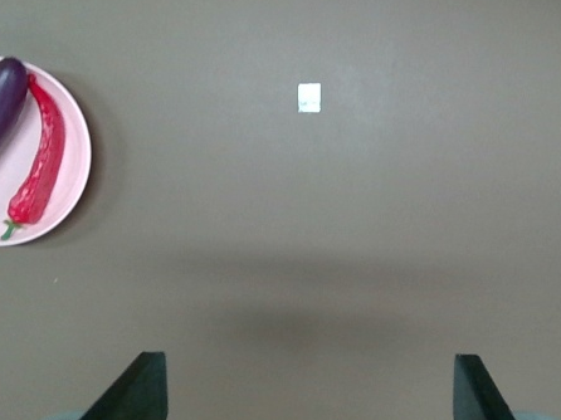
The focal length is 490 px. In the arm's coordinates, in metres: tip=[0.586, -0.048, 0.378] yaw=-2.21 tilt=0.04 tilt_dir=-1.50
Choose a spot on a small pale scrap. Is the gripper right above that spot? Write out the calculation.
Small pale scrap: pixel (308, 89)
Spot straight below the gripper: (324, 214)
Offset right in the picture ~ -0.015 m
Offset up in the picture ~ 0.139 m
Picture right, in the arm's axes = (cos(yaw), sin(yaw)) = (cos(-2.21), sin(-2.21)) = (-0.597, -0.803)
Picture up, in the arm's axes = (-sin(yaw), cos(yaw)) = (0.803, -0.597)
Move = offset right * picture right + offset up * picture up = -0.015 * (-0.597, -0.803) + 0.139 * (0.803, -0.597) = (0.121, -0.071) m
Target = tip + move = (0.586, -0.048) + (0.121, -0.071) = (0.707, -0.119) m
Length of the move = sqrt(0.121**2 + (-0.071)**2) = 0.140 m
Lined up (within 0.02 m)? 0.140 >= 0.02, so no
